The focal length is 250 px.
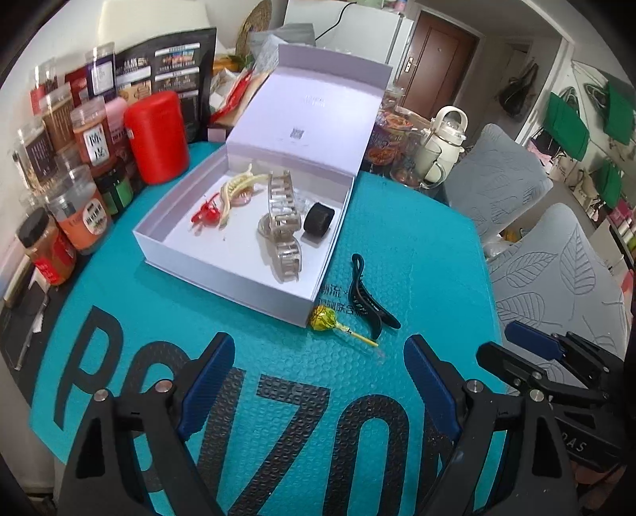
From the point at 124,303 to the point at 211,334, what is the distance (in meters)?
0.123

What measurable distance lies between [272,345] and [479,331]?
0.288m

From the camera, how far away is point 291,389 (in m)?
0.217

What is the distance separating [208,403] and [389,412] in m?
0.208

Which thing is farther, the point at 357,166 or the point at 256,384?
the point at 357,166

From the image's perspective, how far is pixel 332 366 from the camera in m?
0.238

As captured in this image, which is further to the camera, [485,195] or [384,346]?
[485,195]

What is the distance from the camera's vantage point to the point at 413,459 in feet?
0.606

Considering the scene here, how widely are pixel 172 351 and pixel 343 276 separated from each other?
0.718 feet

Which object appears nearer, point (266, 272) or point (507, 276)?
point (266, 272)

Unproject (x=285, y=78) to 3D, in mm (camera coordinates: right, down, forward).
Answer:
(-59, -362, 359)

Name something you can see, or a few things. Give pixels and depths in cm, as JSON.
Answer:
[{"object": "teal-matted table", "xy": [417, 246], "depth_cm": 36.2}]

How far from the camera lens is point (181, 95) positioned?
31.6 cm

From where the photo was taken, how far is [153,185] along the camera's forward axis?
345mm

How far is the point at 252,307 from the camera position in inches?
9.98

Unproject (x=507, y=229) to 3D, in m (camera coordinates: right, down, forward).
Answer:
(1.631, -0.334, 1.594)

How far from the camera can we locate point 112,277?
0.237 metres

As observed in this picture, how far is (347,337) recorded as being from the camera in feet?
0.848
